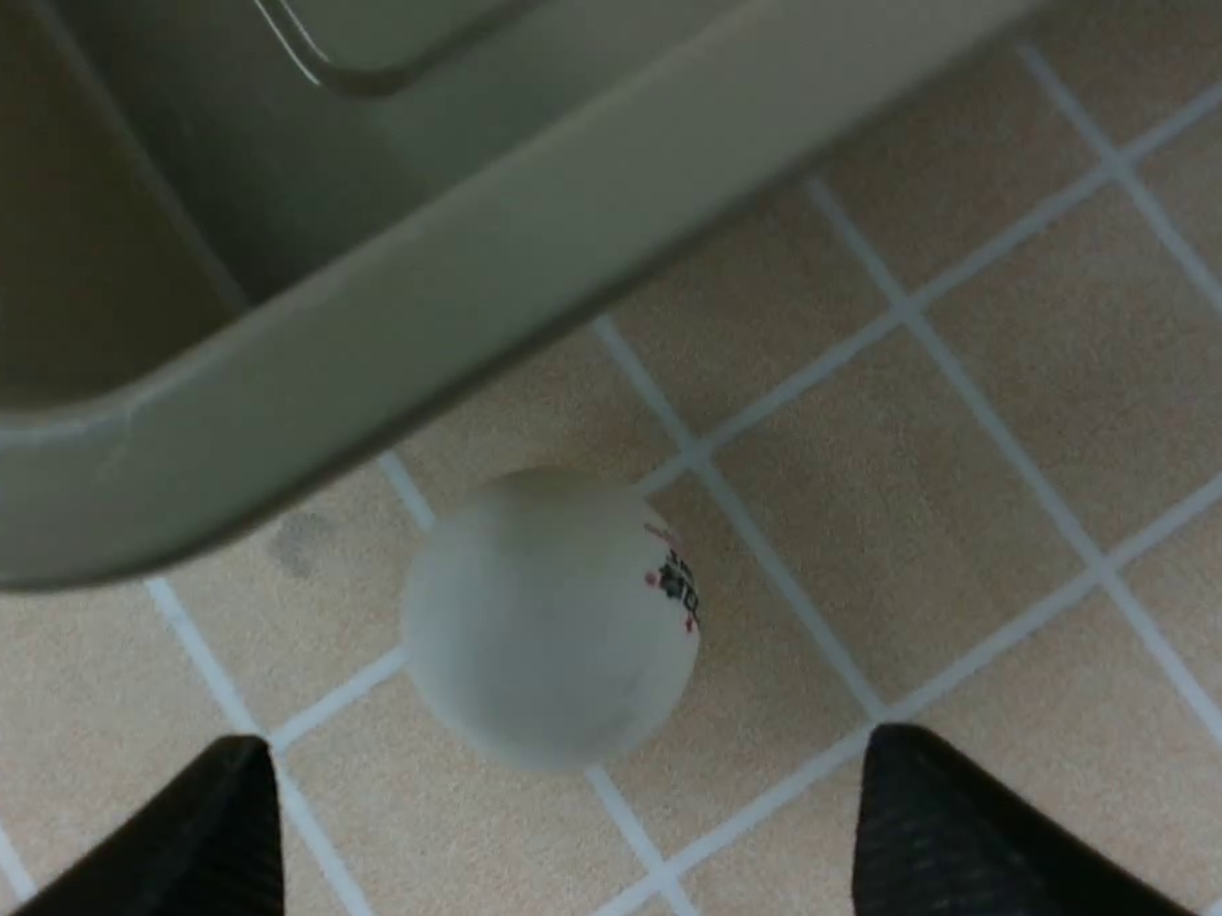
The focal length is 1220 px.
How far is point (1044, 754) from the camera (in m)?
0.18
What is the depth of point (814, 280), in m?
0.19
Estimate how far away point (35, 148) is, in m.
0.17
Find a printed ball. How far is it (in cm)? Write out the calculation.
Position in the image: (552, 619)
Edge pixels: (551, 468), (551, 771)
Apparent size = 771 - 468 = 303 px
Real size ~ 3.8 cm
Distance from the camera = focal length * real size / apparent size = 1220 * 3.8 / 303 = 15.3 cm
